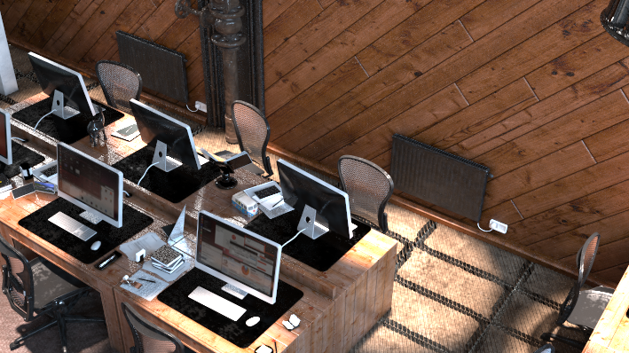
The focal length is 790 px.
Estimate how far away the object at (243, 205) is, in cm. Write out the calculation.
Edge pixels: (233, 194), (256, 213)
Real size ≈ 25.0 cm
Apparent size = √((256 − 233)² + (213 − 194)²) = 30 px
Distance = focal length × real size ÷ apparent size = 790 × 25.0 ÷ 30 = 658.3 cm
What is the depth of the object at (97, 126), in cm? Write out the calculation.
Edge pixels: (96, 106), (99, 146)
Real size ≈ 37.0 cm
Apparent size = √((99 − 96)² + (146 − 106)²) = 40 px
Distance = focal length × real size ÷ apparent size = 790 × 37.0 ÷ 40 = 730.8 cm
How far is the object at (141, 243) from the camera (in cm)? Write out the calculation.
Edge pixels: (124, 254), (160, 238)
Real size ≈ 30.5 cm
Apparent size = √((160 − 124)² + (254 − 238)²) = 39 px
Distance = focal length × real size ÷ apparent size = 790 × 30.5 ÷ 39 = 617.8 cm
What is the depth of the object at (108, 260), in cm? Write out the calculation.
Edge pixels: (97, 269), (118, 252)
Real size ≈ 20.2 cm
Apparent size = √((118 − 97)² + (269 − 252)²) = 27 px
Distance = focal length × real size ÷ apparent size = 790 × 20.2 ÷ 27 = 591.0 cm
